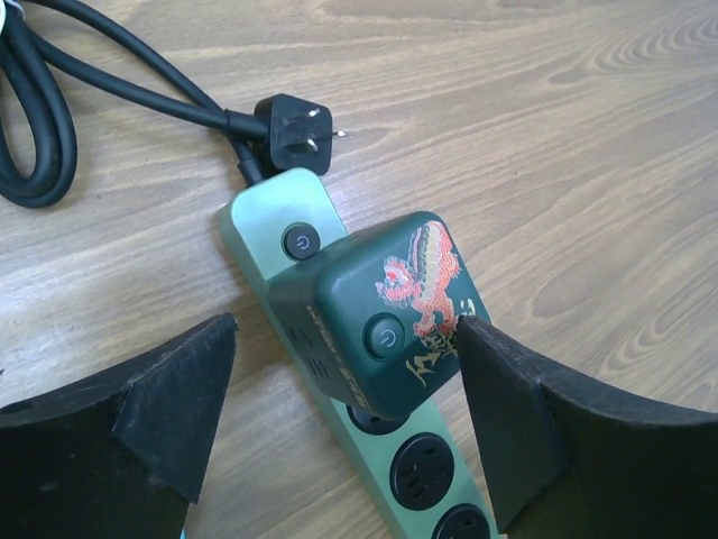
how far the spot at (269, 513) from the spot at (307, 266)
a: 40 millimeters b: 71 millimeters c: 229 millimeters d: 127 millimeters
d
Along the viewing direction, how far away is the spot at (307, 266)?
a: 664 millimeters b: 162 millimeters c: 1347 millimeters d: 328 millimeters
b
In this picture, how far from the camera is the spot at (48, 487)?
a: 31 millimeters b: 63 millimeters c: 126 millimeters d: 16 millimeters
b
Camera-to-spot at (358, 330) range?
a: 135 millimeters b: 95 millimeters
a
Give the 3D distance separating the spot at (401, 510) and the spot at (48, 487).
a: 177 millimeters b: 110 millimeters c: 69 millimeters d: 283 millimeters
a
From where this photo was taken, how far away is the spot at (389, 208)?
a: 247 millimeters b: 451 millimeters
a
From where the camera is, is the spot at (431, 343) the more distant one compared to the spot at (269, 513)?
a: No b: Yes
a
